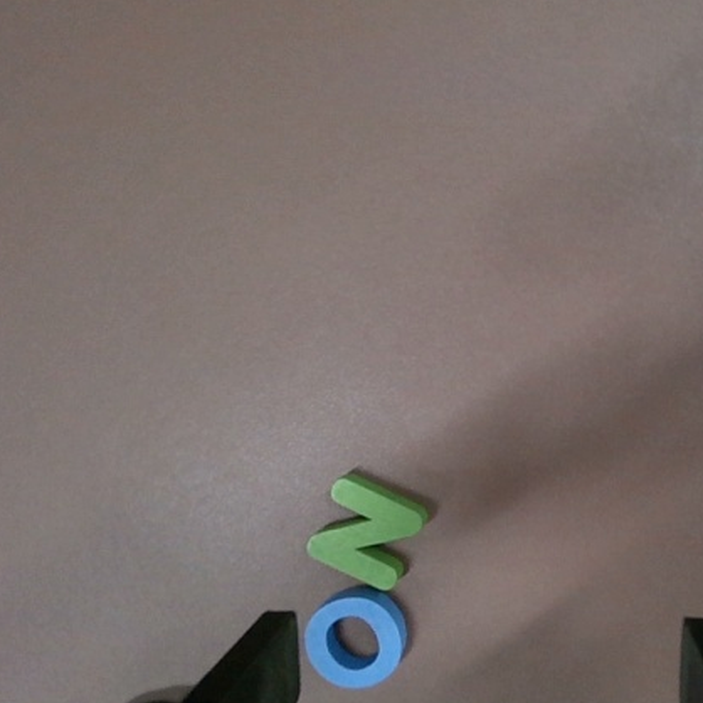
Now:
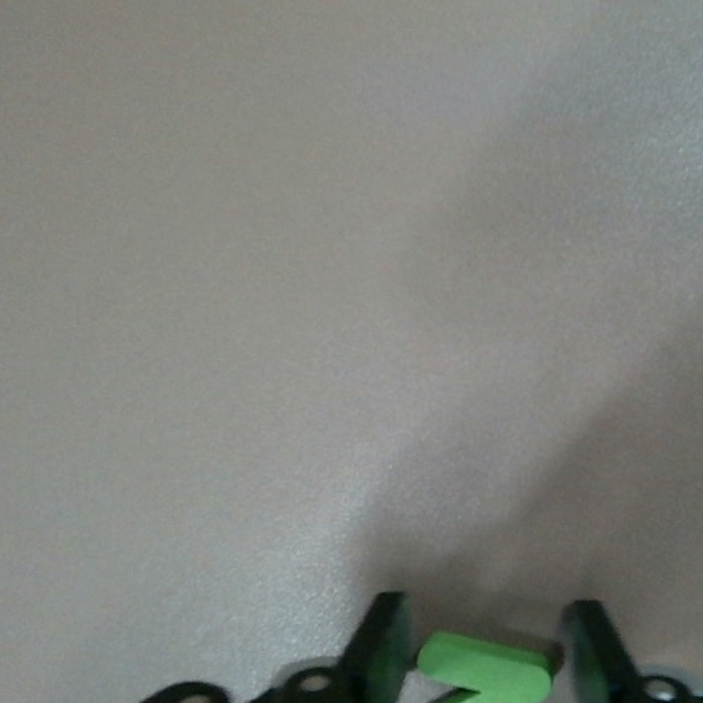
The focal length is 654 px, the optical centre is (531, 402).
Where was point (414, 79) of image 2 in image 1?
[427, 65]
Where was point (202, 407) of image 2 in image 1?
[214, 271]
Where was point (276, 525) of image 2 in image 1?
[251, 371]
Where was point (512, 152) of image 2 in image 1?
[486, 141]
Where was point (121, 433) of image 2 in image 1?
[149, 274]
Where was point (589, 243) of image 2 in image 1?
[525, 224]
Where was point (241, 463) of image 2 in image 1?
[235, 319]
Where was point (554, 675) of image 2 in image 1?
[427, 521]
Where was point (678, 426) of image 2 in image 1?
[555, 372]
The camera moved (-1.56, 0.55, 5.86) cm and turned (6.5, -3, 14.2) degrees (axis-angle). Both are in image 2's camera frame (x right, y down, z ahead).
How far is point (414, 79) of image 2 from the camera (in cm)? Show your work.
Match in image 1: (427, 65)
Lens distortion: small
With the camera's turn undone = (427, 65) rotated by (-6.5, 3, -14.2) degrees = (400, 185)
Parallax in y = 185 - 79 = 106 px
Pixels from centre = 185 - 402 = -217 px
Depth = (focal length × move down - pixels from centre × move ahead) / parallax = (654 × 0.55 - (-217) × 5.86) / 106 = (359.7 - (-1271.62)) / 106 = 1631.32 / 106 = 15.4 cm
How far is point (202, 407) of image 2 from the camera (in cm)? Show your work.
Match in image 1: (214, 271)
Lens distortion: small
With the camera's turn undone = (214, 271) rotated by (-6.5, 3, -14.2) degrees = (245, 423)
Parallax in x = 245 - 202 = 43 px
Pixels from centre = 245 - 531 = -286 px
Depth = (focal length × move right - pixels from centre × move ahead) / parallax = (654 × (-1.56) - (-286) × 5.86) / 43 = (-1020.24 - (-1675.96)) / 43 = 655.72 / 43 = 15.2 cm
